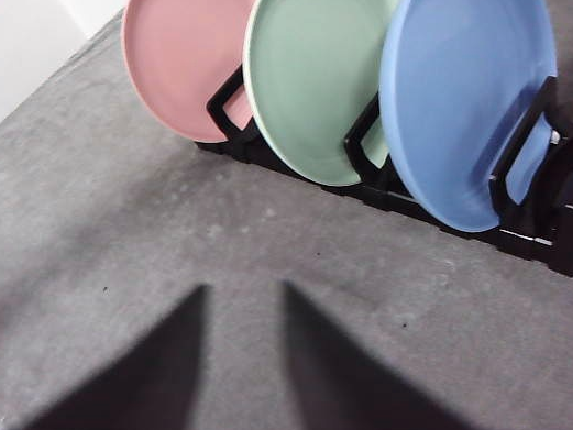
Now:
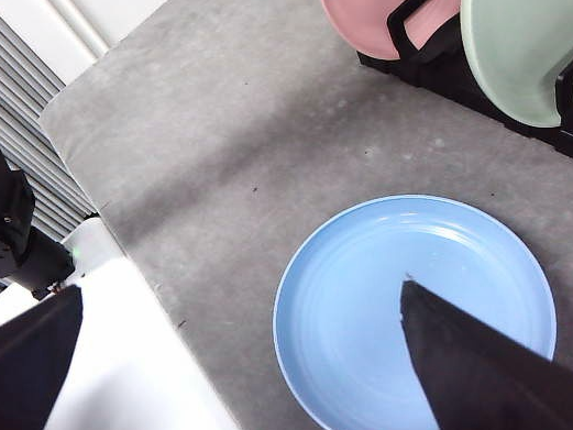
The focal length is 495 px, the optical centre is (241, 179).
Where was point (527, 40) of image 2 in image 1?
[316, 111]
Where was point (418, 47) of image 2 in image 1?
[241, 128]
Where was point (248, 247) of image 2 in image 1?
[99, 353]
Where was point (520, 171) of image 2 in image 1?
[339, 227]
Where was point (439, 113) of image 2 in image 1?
[268, 185]
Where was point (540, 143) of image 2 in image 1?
[351, 199]
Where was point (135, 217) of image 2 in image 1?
out of view
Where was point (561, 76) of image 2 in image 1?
[347, 139]
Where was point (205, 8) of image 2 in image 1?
[52, 113]
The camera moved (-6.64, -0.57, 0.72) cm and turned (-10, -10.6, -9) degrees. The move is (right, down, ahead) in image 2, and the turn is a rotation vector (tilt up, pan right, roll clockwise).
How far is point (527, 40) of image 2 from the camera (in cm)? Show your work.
In image 1: (316, 111)
Lens distortion: small
With the camera's turn undone = (316, 111) rotated by (10, 10.6, 9) degrees = (436, 36)
Shift in x = 436 - 527 = -91 px
Pixels from centre = 436 - 241 = 195 px
Depth = (focal length * move right - pixels from centre * move ahead) / shift = (495 * (-6.64) - 195 * 0.72) / (-91) = (-3286.8 - 140.4) / (-91) = -3427.2 / (-91) = 37.7 cm
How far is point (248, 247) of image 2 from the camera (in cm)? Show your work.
In image 1: (99, 353)
Lens distortion: small
With the camera's turn undone = (99, 353) rotated by (10, 10.6, 9) degrees = (181, 241)
Shift in x = 181 - 248 = -67 px
Pixels from centre = 181 - 241 = -60 px
Depth = (focal length * move right - pixels from centre * move ahead) / shift = (495 * (-6.64) - (-60) * 0.72) / (-67) = (-3286.8 - (-43.2)) / (-67) = -3243.6 / (-67) = 48.4 cm
